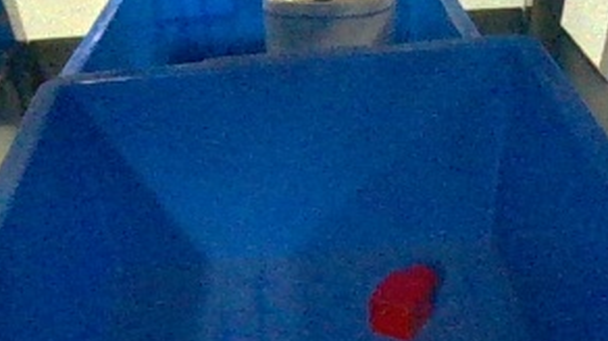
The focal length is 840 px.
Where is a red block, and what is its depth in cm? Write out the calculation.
Pixel: (402, 300)
Endpoints: (394, 339), (410, 265)
Size in pixels = √((410 − 394)² + (339 − 265)²) = 76 px
Physical size ≈ 5.6 cm
Distance = focal length × physical size ÷ size in pixels = 840 × 5.6 ÷ 76 = 61.9 cm
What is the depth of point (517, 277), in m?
0.614
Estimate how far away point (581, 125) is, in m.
0.490
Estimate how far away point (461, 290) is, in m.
0.637
